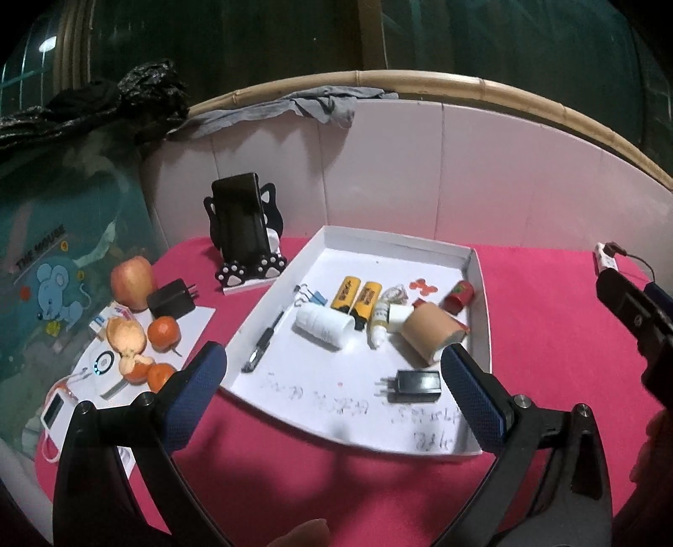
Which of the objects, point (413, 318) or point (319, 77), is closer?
point (413, 318)

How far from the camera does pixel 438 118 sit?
32.5 centimetres

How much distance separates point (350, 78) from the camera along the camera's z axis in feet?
1.07

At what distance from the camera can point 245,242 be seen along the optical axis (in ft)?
1.20

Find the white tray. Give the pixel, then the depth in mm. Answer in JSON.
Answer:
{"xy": [480, 297], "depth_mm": 287}

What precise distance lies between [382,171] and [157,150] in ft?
1.45

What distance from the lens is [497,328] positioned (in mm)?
279

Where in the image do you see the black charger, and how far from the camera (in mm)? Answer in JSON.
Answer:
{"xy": [171, 300], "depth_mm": 307}

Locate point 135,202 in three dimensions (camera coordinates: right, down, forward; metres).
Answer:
(-0.387, -0.144, 0.384)

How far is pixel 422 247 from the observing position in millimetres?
387

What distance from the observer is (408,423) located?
0.668 ft

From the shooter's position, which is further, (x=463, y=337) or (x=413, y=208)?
(x=413, y=208)

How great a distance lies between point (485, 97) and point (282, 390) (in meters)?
0.53

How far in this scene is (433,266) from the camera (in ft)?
1.28

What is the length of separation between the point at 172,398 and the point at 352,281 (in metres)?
0.30

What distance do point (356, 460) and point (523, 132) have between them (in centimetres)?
51.8

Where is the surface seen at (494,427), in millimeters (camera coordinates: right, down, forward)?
(51, 48, 60)

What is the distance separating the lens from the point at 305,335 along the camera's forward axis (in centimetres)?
29.7

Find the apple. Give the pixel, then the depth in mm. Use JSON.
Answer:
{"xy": [131, 283], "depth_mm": 304}
